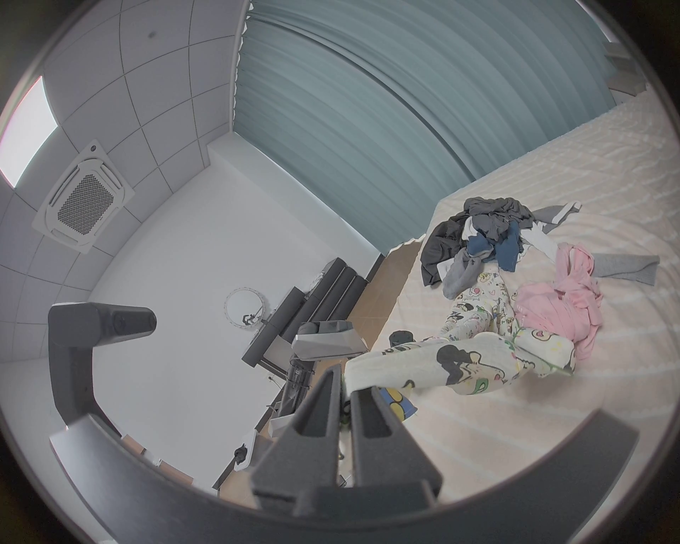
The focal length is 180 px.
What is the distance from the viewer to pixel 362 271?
244.8 cm

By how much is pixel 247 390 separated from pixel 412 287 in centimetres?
227.4

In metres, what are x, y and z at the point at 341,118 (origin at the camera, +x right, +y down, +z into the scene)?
(0.017, -1.343, 1.326)

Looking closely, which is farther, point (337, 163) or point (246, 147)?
point (246, 147)

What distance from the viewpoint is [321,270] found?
2519mm

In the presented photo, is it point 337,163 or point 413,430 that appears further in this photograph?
point 337,163

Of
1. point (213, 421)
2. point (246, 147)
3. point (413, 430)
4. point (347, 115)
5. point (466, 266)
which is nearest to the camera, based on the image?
point (413, 430)

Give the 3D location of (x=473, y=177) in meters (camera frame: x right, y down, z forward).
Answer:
(1.031, -0.719, 1.120)

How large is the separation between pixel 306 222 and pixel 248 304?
1240 millimetres

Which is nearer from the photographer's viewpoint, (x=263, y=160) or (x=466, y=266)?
(x=466, y=266)

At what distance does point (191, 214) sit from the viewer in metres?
1.981

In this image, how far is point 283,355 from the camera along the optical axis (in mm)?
2110

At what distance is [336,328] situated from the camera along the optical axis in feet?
1.217

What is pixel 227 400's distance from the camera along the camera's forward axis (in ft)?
5.711

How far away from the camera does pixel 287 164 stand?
212.2cm

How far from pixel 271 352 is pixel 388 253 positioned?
2.000 m

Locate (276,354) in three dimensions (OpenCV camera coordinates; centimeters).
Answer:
(-78.1, 101.8, 207.0)

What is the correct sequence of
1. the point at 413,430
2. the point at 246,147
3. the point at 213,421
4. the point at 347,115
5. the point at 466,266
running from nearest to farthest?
the point at 413,430 → the point at 466,266 → the point at 347,115 → the point at 213,421 → the point at 246,147

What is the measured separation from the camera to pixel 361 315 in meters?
2.016

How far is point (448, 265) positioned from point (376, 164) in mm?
1309

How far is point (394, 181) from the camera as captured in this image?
1584mm

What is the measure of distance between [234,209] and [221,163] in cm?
68.6

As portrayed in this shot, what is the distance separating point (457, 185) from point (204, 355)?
122.97 inches
